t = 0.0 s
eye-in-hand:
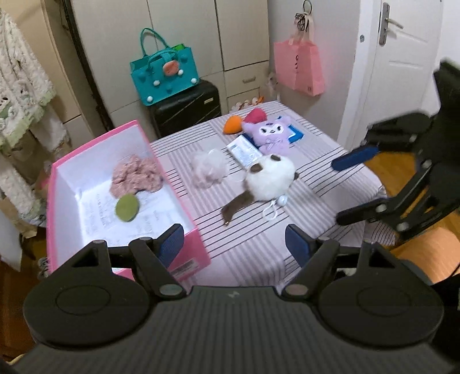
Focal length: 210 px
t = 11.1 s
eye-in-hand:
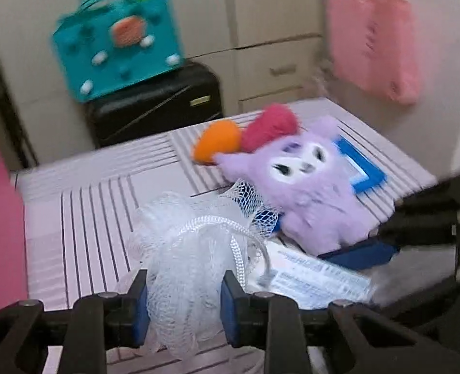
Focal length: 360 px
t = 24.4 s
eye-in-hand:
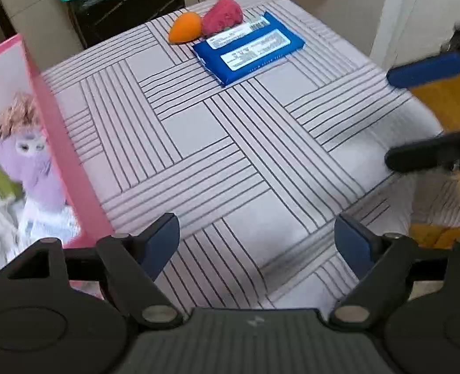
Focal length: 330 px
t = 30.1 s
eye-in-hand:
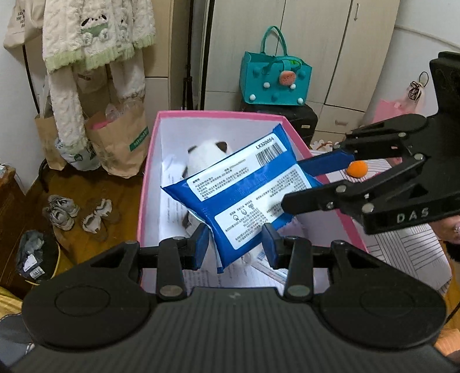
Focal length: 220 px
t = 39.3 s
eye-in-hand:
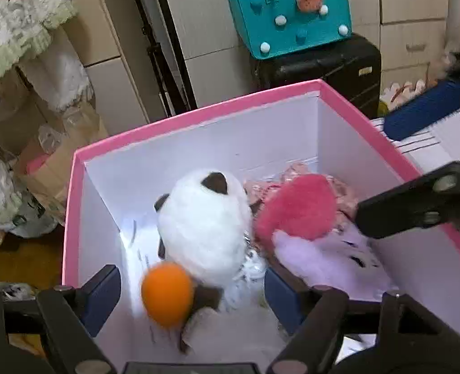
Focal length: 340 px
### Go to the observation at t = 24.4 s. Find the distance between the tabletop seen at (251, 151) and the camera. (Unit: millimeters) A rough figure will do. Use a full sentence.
From where the picture was taken, the tabletop seen at (251, 151) is about 333mm away.

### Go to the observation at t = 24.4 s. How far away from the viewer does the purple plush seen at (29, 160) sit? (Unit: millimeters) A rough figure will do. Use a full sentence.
The purple plush seen at (29, 160) lies at roughly 278mm from the camera.

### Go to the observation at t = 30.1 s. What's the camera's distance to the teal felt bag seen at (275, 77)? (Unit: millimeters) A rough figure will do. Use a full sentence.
The depth at the teal felt bag seen at (275, 77) is 812mm.

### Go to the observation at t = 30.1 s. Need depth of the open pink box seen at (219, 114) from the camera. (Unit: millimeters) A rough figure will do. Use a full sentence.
The open pink box seen at (219, 114) is at a depth of 320mm.

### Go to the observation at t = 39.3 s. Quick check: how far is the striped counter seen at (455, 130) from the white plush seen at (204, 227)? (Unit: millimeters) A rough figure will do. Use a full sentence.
The 3D distance between the striped counter seen at (455, 130) and the white plush seen at (204, 227) comes to 347mm.

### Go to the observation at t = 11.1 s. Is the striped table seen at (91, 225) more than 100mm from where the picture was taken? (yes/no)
Yes

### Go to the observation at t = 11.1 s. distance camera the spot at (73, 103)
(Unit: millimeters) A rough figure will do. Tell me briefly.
From the lens, the spot at (73, 103) is about 981mm away.

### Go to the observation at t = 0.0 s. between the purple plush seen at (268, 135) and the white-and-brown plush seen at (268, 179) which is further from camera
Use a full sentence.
Comparing the purple plush seen at (268, 135) with the white-and-brown plush seen at (268, 179), the object at greater depth is the purple plush.

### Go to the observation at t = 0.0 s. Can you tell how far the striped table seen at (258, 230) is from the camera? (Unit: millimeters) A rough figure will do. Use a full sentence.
The distance between the lens and the striped table seen at (258, 230) is 331mm.

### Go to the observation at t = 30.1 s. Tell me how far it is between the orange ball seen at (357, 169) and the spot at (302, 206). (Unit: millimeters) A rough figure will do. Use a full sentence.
The real-world distance between the orange ball seen at (357, 169) and the spot at (302, 206) is approximately 356mm.

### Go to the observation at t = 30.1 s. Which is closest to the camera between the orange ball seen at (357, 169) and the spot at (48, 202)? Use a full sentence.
Of the orange ball seen at (357, 169) and the spot at (48, 202), the one in front from the camera's view is the orange ball seen at (357, 169).

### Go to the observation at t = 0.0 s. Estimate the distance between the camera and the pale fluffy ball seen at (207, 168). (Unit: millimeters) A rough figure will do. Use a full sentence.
The distance from the camera to the pale fluffy ball seen at (207, 168) comes out to 377mm.

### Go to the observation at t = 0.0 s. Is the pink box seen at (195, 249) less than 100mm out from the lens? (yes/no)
No

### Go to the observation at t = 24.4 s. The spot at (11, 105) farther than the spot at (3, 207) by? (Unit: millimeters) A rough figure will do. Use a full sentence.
The spot at (11, 105) sits deeper in the scene than the spot at (3, 207), by 68mm.

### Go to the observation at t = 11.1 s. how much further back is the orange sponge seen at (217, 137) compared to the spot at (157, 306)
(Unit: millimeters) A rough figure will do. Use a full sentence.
How much farther the orange sponge seen at (217, 137) is than the spot at (157, 306) from the camera: 202mm.

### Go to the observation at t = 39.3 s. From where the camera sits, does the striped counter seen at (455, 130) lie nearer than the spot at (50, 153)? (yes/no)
Yes

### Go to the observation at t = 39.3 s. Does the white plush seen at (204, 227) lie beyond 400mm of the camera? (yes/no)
No

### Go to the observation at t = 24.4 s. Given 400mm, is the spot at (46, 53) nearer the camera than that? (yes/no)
No

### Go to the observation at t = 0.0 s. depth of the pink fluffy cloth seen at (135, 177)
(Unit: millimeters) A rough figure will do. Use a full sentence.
Measured from the camera, the pink fluffy cloth seen at (135, 177) is 374mm away.

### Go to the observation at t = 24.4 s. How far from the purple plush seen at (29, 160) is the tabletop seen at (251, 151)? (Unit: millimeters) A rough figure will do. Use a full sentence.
The Euclidean distance from the tabletop seen at (251, 151) to the purple plush seen at (29, 160) measures 226mm.

